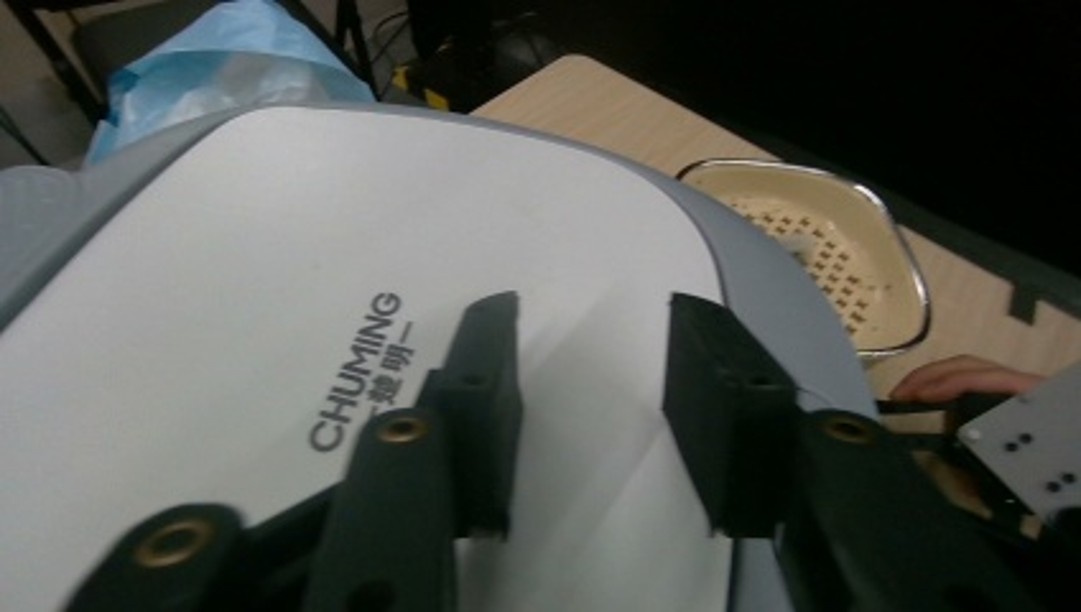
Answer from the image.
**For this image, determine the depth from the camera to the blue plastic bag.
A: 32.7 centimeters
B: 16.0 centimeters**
B: 16.0 centimeters

